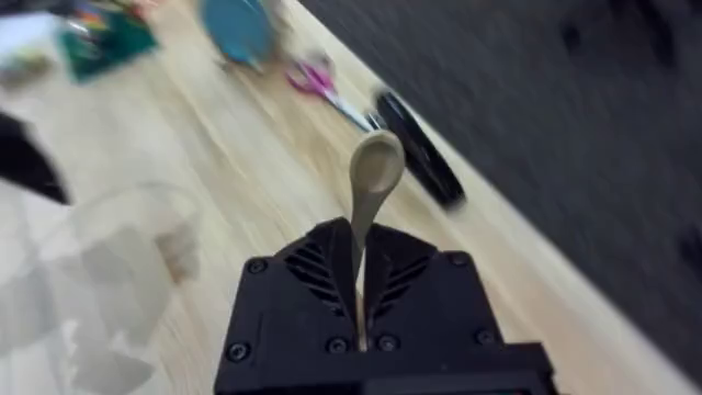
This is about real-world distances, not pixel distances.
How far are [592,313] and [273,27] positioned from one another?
1.922ft

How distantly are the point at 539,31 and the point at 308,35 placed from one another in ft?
5.191

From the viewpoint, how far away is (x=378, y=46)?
6.214ft

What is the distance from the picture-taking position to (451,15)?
1957mm

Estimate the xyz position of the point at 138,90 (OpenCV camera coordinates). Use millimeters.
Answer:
(-358, -167, 661)

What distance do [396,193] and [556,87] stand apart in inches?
58.76

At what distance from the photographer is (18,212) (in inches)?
22.27

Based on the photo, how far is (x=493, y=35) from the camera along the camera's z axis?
1.880 metres

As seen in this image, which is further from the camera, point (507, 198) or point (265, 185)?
point (507, 198)

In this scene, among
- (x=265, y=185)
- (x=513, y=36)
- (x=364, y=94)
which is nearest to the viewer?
(x=265, y=185)

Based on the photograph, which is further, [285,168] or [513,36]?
[513,36]

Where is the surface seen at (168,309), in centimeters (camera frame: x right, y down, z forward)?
(-22.6, 14.3, 48.5)

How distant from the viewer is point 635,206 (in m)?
1.448

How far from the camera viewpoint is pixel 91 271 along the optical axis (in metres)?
0.516

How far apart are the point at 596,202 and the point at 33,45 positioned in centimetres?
167.0

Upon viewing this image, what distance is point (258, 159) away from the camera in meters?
0.581

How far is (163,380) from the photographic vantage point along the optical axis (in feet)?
1.465
